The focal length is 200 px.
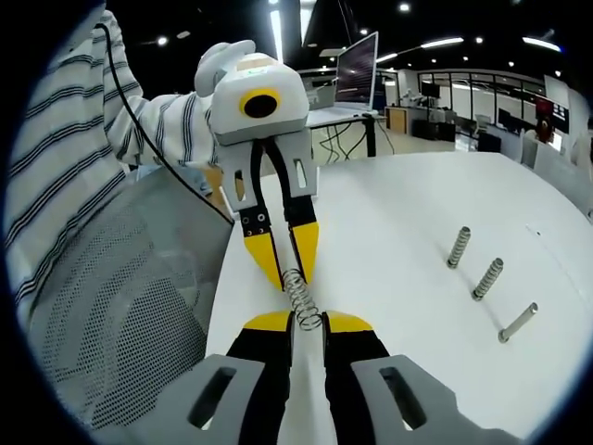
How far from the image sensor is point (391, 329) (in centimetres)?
15.8

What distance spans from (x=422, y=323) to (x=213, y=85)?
0.904 ft

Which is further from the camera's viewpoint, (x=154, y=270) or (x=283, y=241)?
(x=283, y=241)

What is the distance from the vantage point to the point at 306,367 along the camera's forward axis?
14.4cm

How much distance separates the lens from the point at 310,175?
6.13 inches

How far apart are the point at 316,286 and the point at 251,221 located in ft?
0.387

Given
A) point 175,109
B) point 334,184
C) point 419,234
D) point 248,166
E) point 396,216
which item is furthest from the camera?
point 334,184

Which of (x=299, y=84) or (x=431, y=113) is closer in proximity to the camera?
(x=299, y=84)

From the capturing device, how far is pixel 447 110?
332.2cm

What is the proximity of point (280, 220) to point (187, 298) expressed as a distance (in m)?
0.205

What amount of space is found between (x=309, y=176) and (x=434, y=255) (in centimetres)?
19.6

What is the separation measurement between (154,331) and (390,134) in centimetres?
516.7

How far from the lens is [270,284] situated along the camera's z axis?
0.234 metres

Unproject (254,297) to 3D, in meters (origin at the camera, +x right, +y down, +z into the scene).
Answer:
(-0.060, 0.084, 0.220)

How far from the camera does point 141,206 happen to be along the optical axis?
0.215m

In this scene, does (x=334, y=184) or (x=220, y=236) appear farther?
(x=334, y=184)

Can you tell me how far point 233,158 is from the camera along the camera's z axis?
14.9cm

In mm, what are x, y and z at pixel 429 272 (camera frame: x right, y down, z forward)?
(153, 56, 201)

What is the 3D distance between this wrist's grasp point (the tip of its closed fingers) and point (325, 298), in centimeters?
8.4

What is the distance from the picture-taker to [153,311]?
0.163 metres

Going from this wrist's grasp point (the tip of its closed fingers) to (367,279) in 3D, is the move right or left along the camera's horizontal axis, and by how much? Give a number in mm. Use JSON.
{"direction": "right", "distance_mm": 69}

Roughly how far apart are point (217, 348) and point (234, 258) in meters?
0.144

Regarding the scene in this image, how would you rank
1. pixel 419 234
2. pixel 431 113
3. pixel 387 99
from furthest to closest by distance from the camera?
pixel 387 99 > pixel 431 113 > pixel 419 234

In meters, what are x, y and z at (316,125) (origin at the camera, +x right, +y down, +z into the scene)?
(0.030, -0.249, 0.440)

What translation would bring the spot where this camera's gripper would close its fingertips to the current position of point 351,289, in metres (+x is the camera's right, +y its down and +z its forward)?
(0.049, 0.009, 0.082)

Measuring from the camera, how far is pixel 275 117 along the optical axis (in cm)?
12.7

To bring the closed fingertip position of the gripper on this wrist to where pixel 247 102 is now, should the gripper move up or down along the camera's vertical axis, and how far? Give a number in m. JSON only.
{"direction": "up", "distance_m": 0.141}
